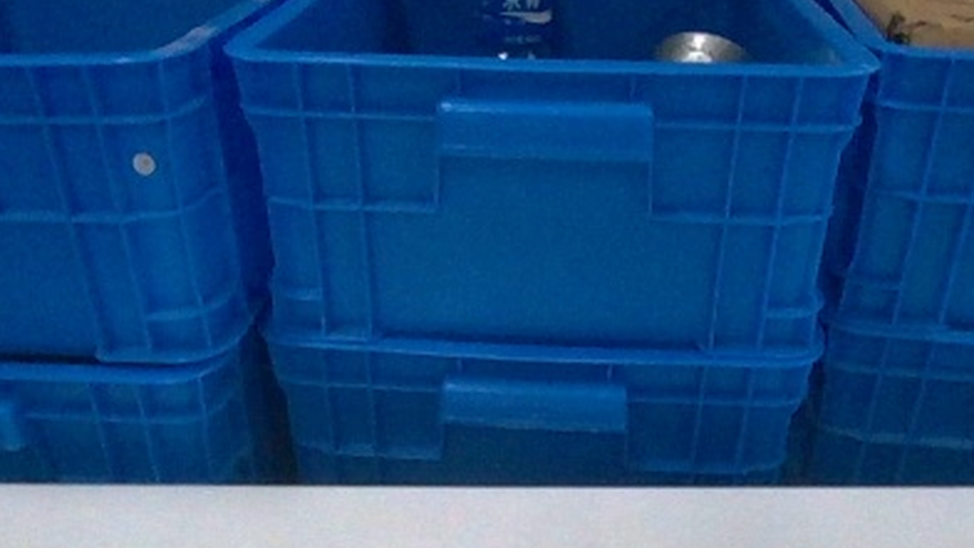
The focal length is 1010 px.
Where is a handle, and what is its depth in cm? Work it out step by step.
Position in the image: (469, 400)
Opposite edges: (441, 401), (625, 410)
Size in pixels = sqrt((625 - 441)^2 + (410 - 401)^2) = 184 px
Real size ≈ 10.0 cm
Depth = focal length * real size / size in pixels = 1010 * 10.0 / 184 = 54.9 cm
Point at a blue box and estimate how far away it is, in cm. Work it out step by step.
Position in the image: (608, 197)
Opposite edges: (258, 142), (846, 142)
Size in pixels = 846 - 258 = 588 px
Real size ≈ 28.8 cm
Depth = focal length * real size / size in pixels = 1010 * 28.8 / 588 = 49.5 cm
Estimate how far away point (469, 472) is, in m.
0.591
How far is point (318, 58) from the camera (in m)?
0.472
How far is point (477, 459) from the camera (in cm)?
58.5
